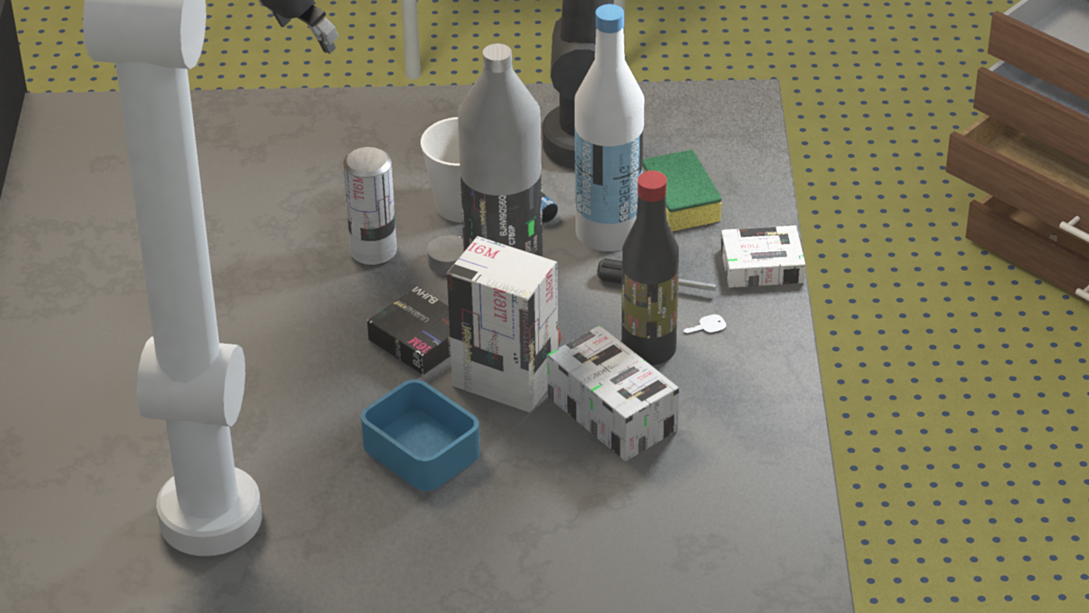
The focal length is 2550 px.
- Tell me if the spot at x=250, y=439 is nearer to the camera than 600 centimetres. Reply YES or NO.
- YES
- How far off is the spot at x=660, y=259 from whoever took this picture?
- 266 centimetres
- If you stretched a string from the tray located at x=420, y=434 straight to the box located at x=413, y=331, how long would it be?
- 14 centimetres
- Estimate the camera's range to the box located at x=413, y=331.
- 275 centimetres
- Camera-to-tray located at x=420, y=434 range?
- 267 centimetres
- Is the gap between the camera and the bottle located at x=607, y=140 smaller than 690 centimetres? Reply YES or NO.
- YES
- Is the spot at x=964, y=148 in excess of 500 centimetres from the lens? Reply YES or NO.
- NO
